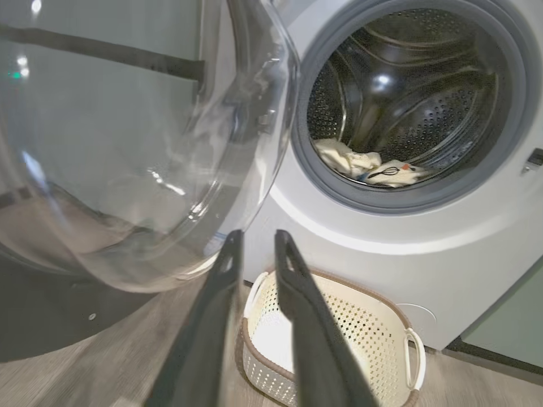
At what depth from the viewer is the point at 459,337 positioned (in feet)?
1.95

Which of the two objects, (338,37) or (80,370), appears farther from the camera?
(80,370)

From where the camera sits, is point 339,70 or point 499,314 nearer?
point 499,314

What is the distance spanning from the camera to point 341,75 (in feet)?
2.24

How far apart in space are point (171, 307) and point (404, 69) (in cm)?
77.3

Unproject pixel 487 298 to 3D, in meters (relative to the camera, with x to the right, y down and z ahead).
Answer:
(0.397, 0.175, 0.515)

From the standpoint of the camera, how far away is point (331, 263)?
0.57 meters

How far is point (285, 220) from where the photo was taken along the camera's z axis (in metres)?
0.55

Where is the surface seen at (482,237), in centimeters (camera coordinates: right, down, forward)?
(34.0, 5.6, 45.4)

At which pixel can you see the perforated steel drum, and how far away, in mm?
(408,85), 667 mm

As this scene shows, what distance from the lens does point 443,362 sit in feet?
2.08

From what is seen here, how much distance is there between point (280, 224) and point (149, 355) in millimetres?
364

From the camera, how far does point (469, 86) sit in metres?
0.62

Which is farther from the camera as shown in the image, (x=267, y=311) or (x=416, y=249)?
(x=267, y=311)

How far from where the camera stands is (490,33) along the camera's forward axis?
330 millimetres

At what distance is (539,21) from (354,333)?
0.60 metres

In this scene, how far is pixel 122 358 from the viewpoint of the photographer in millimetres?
521

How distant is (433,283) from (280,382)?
0.33 metres
